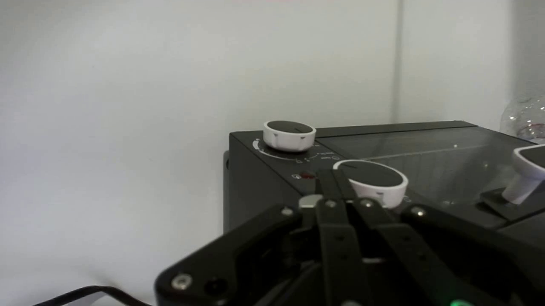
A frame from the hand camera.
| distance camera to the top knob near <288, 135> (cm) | 22.7 |
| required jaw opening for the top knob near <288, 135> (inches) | 1.5 |
